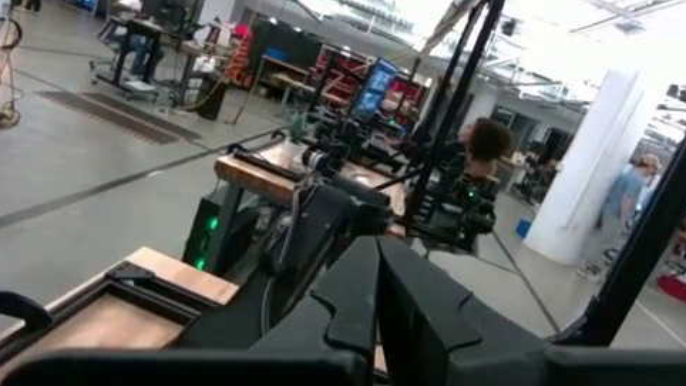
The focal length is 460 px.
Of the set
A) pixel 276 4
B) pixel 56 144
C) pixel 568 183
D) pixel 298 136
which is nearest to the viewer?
pixel 298 136

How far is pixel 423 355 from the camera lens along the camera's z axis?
0.071 m

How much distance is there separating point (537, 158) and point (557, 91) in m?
0.838

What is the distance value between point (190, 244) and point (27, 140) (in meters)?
2.036

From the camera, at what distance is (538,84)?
508.7 centimetres

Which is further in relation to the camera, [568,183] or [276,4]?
[276,4]

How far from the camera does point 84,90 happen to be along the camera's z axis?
200.07 inches

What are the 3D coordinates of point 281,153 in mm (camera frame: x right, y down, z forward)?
(-286, -186, 2132)

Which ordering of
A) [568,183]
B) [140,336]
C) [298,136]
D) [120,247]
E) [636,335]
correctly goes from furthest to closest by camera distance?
1. [568,183]
2. [636,335]
3. [120,247]
4. [298,136]
5. [140,336]

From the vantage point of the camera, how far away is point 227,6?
17.932 ft

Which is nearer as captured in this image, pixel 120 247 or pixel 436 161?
pixel 436 161

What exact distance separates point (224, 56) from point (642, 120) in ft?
15.098

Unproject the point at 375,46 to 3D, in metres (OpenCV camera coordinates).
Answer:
(0.372, -1.700, 5.284)

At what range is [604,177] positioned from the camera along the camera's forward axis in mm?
4769

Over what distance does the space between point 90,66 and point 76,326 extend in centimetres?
607.7

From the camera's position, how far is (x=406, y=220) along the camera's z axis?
1.850 meters

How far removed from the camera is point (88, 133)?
3999 mm

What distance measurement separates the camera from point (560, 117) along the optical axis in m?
5.289

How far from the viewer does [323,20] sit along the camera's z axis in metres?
5.326

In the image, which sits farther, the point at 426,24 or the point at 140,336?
the point at 426,24

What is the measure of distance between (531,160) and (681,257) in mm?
2049

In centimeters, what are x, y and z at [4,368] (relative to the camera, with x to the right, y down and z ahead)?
(-41.0, 21.2, 55.8)

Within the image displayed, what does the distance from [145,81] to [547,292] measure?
499.9cm
